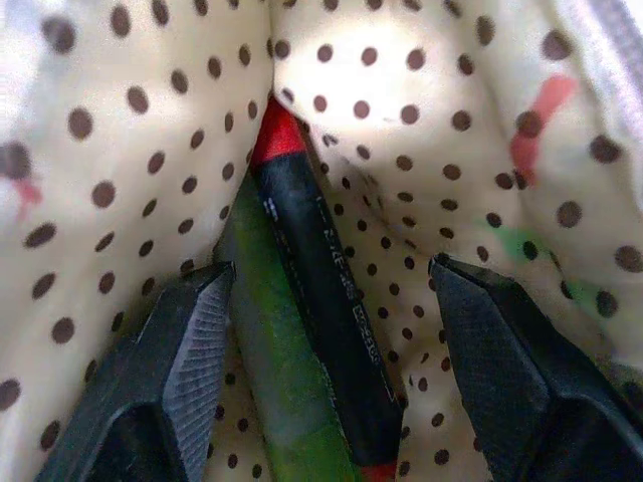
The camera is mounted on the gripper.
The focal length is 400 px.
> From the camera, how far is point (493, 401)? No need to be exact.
3 inches
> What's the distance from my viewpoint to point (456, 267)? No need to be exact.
4 inches
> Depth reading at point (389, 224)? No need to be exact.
5 inches
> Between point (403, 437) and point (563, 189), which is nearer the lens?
Point (563, 189)
